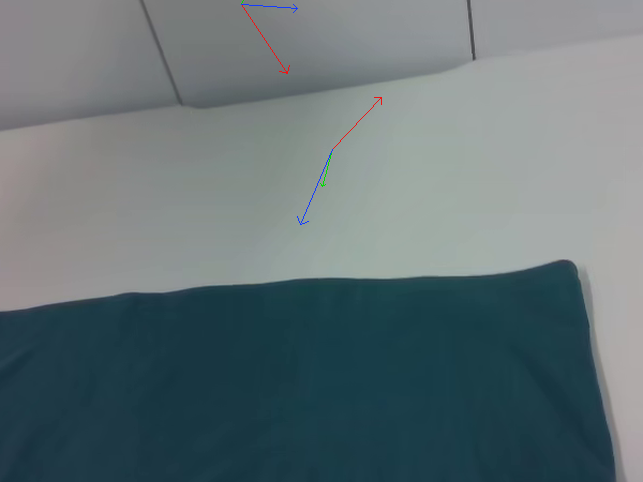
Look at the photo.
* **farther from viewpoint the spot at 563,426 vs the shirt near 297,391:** The shirt near 297,391
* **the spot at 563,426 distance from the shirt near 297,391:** 0.165 metres
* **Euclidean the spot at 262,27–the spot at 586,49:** 0.394 metres
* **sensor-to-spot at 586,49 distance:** 0.761 metres
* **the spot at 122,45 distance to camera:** 0.898 metres
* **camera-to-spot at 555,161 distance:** 0.586 metres
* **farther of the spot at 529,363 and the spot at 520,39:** The spot at 520,39
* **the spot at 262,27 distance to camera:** 0.835 metres
